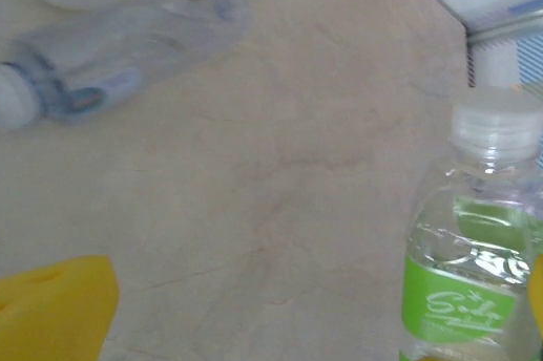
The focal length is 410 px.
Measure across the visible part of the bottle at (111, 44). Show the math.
Actual span ~ 5.5 cm
Endpoints: (100, 11), (128, 96)
Span in pixels = sqrt((128 - 100)**2 + (96 - 11)**2) = 89 px
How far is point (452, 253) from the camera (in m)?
0.162
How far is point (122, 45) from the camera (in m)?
0.238
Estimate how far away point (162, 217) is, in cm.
29.3
